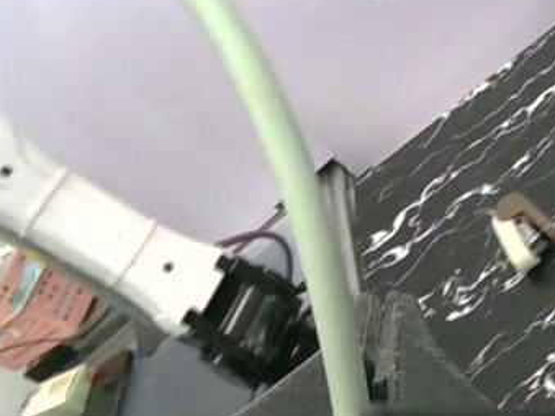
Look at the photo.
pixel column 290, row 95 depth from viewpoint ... 32.0 inches.
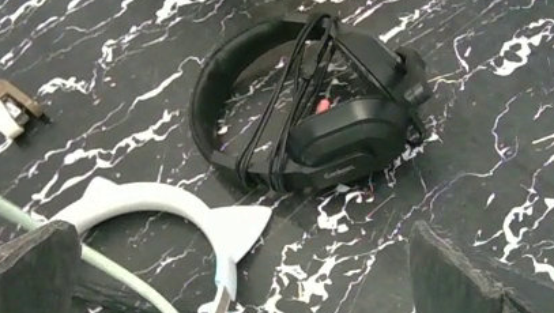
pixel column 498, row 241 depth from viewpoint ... 15.9 inches.
